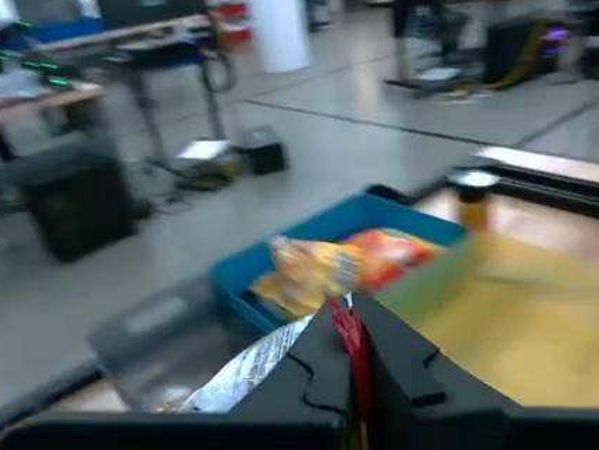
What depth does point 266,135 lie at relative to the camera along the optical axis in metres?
3.532

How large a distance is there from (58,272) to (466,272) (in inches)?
99.10

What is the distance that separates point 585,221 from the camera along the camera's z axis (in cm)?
61.9

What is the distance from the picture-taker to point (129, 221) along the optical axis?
276.1cm

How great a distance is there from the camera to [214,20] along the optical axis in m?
3.211

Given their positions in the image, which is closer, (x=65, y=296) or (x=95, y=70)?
(x=65, y=296)

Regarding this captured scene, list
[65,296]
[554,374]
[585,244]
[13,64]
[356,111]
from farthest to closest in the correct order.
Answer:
[356,111], [13,64], [65,296], [585,244], [554,374]

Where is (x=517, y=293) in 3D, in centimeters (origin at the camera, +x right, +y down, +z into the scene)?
(24.6, 7.7, 51.1)

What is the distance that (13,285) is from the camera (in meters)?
2.452

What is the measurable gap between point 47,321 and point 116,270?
431 millimetres

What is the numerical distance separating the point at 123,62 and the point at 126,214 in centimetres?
110.5

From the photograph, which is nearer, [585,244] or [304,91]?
[585,244]

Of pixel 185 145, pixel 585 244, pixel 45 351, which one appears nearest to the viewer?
pixel 585 244

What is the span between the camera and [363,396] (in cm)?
7.8

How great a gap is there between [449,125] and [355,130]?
0.771 m

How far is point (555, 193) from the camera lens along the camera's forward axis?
68.3 cm

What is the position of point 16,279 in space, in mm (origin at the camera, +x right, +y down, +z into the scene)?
(-1564, 300, 2510)

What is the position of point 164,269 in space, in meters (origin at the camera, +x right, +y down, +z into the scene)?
(-0.701, 0.232, 2.377)

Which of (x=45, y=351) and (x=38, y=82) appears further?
(x=38, y=82)

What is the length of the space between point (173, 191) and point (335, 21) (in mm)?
4211

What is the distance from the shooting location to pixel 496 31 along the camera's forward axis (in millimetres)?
4045

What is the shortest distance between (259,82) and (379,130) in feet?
7.778

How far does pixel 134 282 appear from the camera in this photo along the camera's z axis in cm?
230.7
